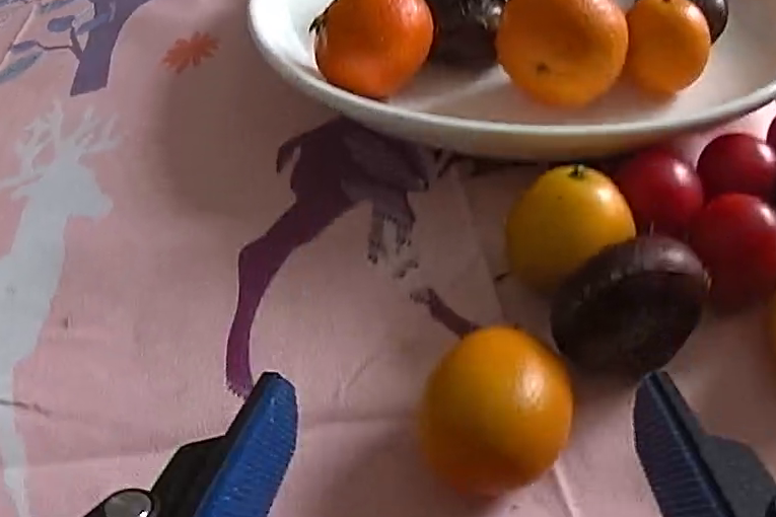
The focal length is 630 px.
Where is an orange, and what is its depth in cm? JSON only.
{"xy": [494, 408], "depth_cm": 13.0}
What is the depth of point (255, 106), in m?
0.256
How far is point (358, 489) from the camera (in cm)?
14.9
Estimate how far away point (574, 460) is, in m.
0.151
